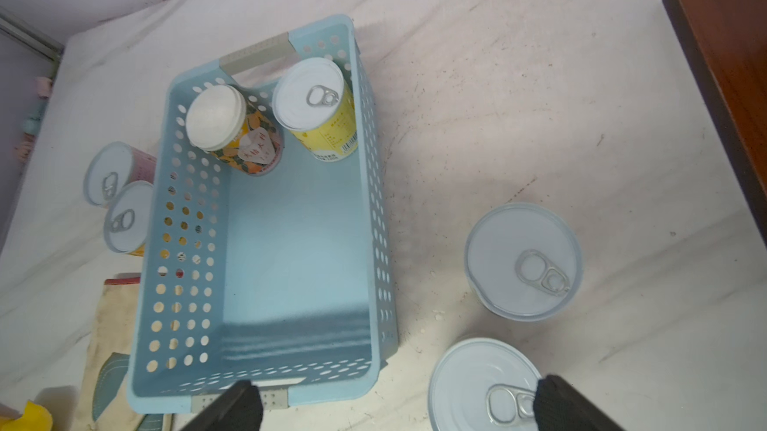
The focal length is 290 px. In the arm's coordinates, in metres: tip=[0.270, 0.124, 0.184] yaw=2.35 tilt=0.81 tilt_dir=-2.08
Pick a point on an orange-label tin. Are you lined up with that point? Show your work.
Orange-label tin: pixel (217, 117)
Spot straight below the gripper: (443, 359)
Error right in the picture ~ -0.208 m
Error up in the picture ~ 0.200 m
Picture right, in the arm's axes = (cos(yaw), sin(yaw)) = (cos(2.35), sin(2.35)) = (-0.703, 0.711)
Picture up, in the arm's axes = (-sin(yaw), cos(yaw)) = (-0.711, -0.703)
Move = error right * picture right + error up * picture up = -0.208 * (-0.703, 0.711) + 0.200 * (-0.711, -0.703) = (0.004, -0.288) m
New position = tip + move = (0.270, 0.124) + (0.004, -0.288) = (0.274, -0.164) m
Length of the move = sqrt(0.004**2 + (-0.288)**2) = 0.288 m
Lined up (within 0.02 m)? 0.288 >= 0.02, so no
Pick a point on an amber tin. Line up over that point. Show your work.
Amber tin: pixel (129, 218)
Spot straight below the gripper: (443, 359)
Error right in the picture ~ -0.327 m
Error up in the picture ~ 0.119 m
Picture right, in the arm's axes = (cos(yaw), sin(yaw)) = (cos(2.35), sin(2.35)) = (-0.703, 0.711)
Picture up, in the arm's axes = (-sin(yaw), cos(yaw)) = (-0.711, -0.703)
Move = error right * picture right + error up * picture up = -0.327 * (-0.703, 0.711) + 0.119 * (-0.711, -0.703) = (0.145, -0.316) m
New position = tip + move = (0.270, 0.124) + (0.145, -0.316) = (0.415, -0.192) m
Length of the move = sqrt(0.145**2 + (-0.316)**2) = 0.348 m
Lined up before moving (within 0.02 m)? 0.348 >= 0.02, so no
